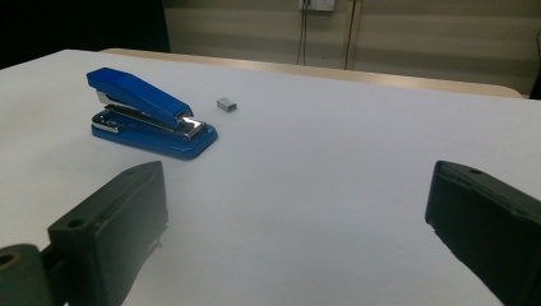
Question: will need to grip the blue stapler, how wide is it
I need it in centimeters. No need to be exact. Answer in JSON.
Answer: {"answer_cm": 6}

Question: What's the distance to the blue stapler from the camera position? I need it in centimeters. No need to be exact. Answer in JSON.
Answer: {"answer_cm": 26}

